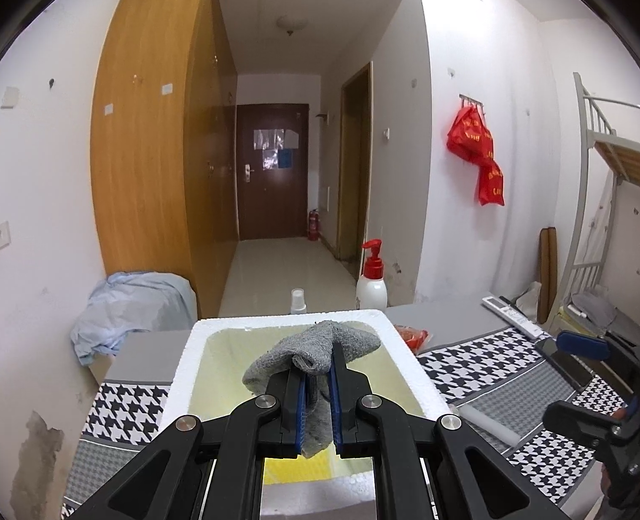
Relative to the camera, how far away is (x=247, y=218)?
12.240ft

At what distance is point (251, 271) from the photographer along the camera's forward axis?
8.934ft

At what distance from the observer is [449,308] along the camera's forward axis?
563mm

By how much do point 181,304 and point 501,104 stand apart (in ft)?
7.546

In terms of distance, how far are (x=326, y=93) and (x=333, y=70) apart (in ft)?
1.305

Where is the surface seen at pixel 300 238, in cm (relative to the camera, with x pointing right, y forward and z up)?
(-28.8, 390.6, 32.2)

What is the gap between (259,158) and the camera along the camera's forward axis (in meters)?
3.485

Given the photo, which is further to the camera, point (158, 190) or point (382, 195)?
point (382, 195)

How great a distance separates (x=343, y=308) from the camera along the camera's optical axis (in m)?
2.035

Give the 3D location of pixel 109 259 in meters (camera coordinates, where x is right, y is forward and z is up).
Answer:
(-1.210, 1.135, 0.036)

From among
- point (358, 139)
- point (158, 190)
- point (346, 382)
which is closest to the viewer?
point (346, 382)

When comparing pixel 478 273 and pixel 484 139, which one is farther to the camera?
pixel 478 273

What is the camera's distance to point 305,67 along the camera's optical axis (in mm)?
2891

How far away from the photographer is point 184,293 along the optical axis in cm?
119.0

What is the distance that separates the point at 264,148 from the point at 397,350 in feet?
12.372

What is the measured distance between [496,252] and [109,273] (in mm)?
2551

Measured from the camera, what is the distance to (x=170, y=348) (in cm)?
40.2

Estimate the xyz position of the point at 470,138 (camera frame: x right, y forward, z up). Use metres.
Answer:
(0.799, 1.114, 0.673)

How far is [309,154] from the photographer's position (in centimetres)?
361.6

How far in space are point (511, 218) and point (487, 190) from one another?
0.452 metres

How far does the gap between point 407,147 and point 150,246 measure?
1.605m

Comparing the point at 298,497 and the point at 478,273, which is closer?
the point at 298,497

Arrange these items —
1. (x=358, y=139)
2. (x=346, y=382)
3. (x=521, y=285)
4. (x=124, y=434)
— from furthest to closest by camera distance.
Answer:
(x=358, y=139) → (x=521, y=285) → (x=124, y=434) → (x=346, y=382)
